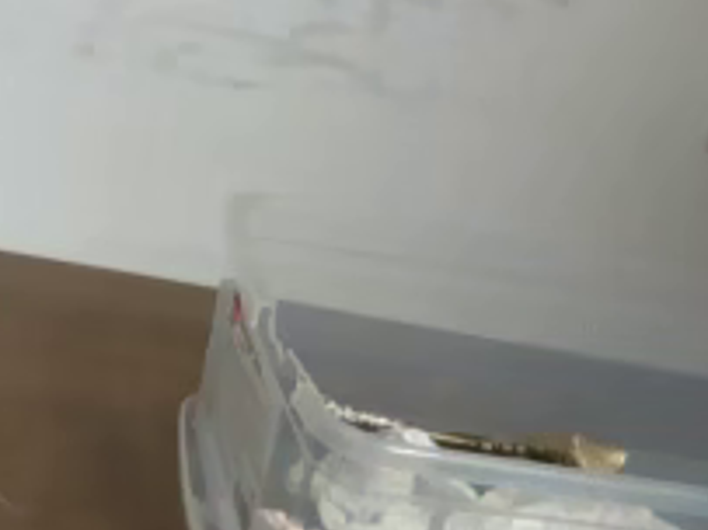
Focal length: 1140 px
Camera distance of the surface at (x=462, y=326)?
Looks like 51 centimetres.
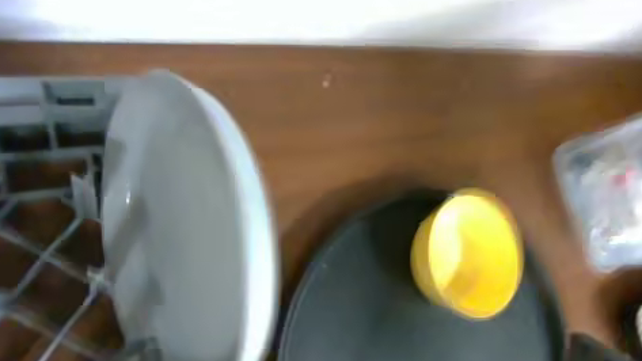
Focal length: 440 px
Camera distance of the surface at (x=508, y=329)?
Looks like 47 centimetres.
